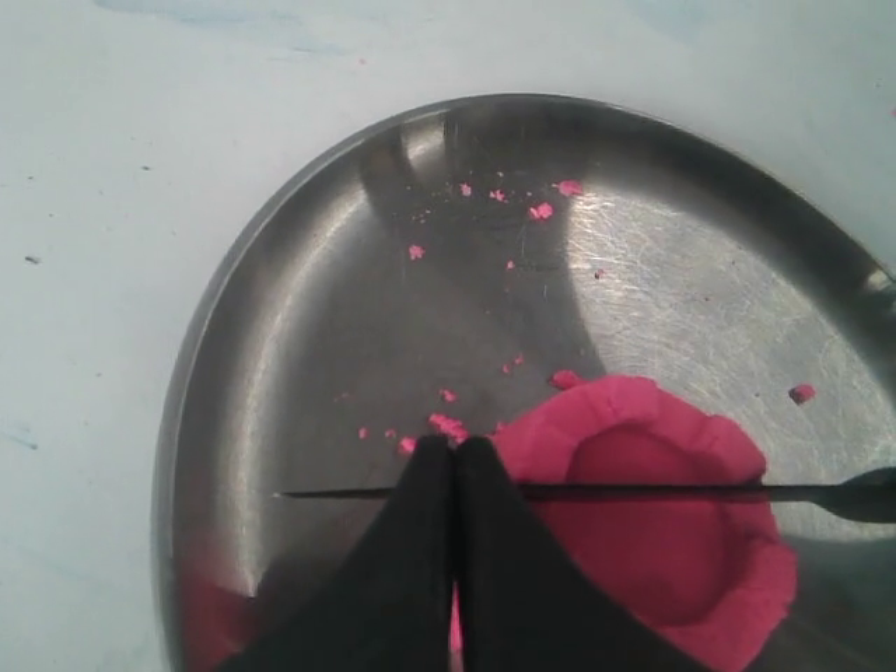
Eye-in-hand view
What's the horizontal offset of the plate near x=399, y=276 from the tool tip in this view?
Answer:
1.5 cm to the left
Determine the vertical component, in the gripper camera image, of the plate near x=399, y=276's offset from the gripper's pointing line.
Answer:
0.9 cm up
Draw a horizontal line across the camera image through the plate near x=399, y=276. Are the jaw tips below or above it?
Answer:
below
